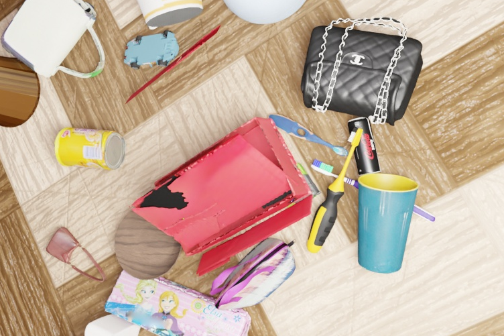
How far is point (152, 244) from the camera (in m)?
0.982
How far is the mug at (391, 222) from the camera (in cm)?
83.4
